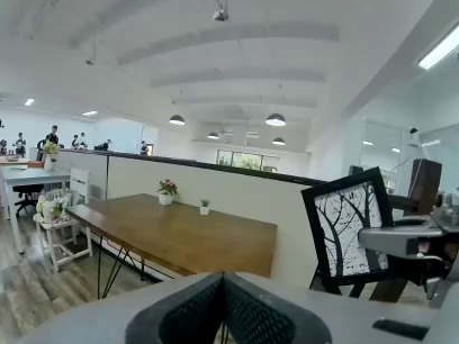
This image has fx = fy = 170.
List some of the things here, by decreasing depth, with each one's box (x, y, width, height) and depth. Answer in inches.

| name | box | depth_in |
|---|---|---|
| white chair | [34, 168, 58, 104] | 52.4 |
| potted flower | [158, 179, 20, 27] | 40.5 |
| black framed tree picture | [302, 168, 91, 127] | 8.1 |

